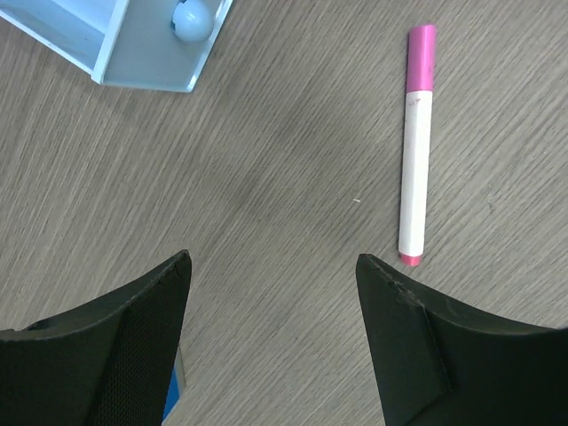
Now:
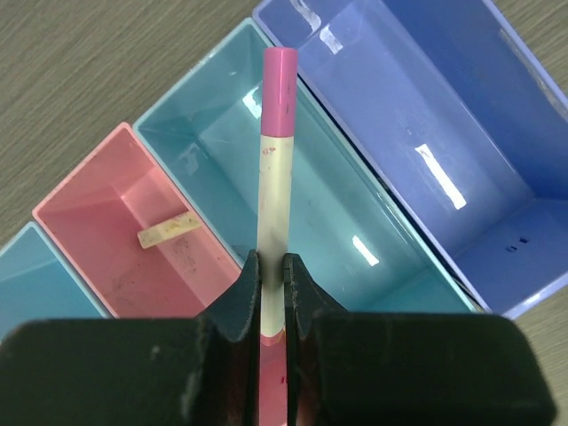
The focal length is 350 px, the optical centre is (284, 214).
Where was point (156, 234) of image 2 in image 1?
out of view
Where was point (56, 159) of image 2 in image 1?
out of view
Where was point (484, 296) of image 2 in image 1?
out of view
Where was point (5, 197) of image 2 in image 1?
out of view
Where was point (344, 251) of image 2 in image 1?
out of view
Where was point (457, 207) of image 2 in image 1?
out of view
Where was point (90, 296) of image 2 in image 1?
out of view
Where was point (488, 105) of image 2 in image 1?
out of view
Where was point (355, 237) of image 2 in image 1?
out of view
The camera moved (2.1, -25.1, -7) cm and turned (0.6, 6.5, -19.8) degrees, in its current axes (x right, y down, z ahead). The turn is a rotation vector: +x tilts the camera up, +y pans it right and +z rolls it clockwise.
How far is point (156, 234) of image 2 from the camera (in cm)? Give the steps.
In image 1: out of view, so can't triangulate
Depth by eye ≈ 22.3 cm
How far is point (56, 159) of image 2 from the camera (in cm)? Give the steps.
In image 1: out of view, so can't triangulate
Depth by eye ≈ 25.2 cm
